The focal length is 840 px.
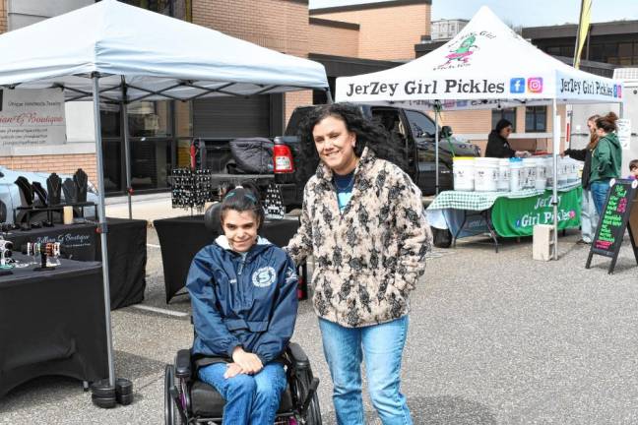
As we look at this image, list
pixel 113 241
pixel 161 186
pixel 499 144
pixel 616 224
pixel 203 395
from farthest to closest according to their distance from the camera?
pixel 161 186 > pixel 499 144 > pixel 616 224 > pixel 113 241 > pixel 203 395

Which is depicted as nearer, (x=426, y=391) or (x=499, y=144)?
(x=426, y=391)

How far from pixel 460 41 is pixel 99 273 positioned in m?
8.73

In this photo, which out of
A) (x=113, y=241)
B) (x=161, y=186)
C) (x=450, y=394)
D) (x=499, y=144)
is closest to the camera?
(x=450, y=394)

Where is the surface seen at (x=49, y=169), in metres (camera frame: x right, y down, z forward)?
(-4.87, -0.77, 15.16)

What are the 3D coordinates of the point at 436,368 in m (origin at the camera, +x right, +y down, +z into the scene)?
(0.87, 1.16, 6.22)

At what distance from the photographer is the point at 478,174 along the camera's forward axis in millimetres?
11898

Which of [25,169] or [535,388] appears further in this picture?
[25,169]

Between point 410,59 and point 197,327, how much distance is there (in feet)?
104

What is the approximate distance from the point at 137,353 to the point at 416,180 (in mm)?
10186

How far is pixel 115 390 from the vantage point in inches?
216

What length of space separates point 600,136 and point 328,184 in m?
9.01

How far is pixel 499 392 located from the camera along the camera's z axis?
18.6ft

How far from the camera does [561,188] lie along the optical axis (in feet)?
42.1

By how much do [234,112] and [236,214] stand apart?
54.7 ft

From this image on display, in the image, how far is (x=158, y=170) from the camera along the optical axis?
18203mm

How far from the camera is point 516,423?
200 inches

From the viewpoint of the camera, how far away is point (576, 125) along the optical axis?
60.4 feet

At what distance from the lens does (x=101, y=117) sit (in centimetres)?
1655

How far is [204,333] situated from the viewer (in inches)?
147

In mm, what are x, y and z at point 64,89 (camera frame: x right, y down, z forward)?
(-2782, -1350, 9172)

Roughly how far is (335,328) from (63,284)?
8.16 feet

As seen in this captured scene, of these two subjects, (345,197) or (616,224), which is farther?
(616,224)
